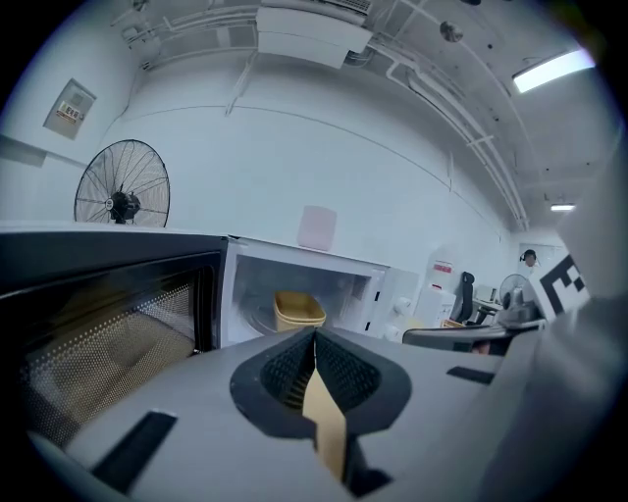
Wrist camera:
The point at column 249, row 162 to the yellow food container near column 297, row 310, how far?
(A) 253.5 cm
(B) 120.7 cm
B
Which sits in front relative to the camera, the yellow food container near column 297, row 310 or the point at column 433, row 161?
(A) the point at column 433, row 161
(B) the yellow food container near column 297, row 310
B
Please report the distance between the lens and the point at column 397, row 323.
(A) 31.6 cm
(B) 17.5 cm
A
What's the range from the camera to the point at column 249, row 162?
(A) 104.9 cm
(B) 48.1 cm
A
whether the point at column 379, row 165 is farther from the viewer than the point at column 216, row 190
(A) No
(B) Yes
B
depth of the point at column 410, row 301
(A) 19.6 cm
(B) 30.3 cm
B
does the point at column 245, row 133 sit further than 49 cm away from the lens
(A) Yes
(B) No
A
